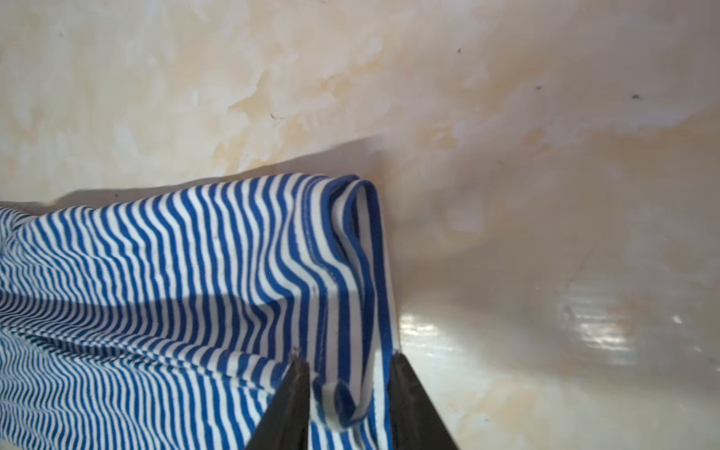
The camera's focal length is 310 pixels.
Measured from the camera, the point at (108, 378) sits behind the point at (708, 218) by 4.8 in.
The Euclidean distance from the curled blue hem @ (364, 269) to the point at (307, 278) measures 1.1 in.
The picture puts the curled blue hem @ (364, 269) at a depth of 4.8 in.
Measured from the camera, the point at (656, 102) is 3.4 in away.
When the point at (578, 408) and the point at (170, 142) are compared by camera distance, the farther is the point at (170, 142).
The point at (307, 278) lies at roughly 5.2 in from the camera.
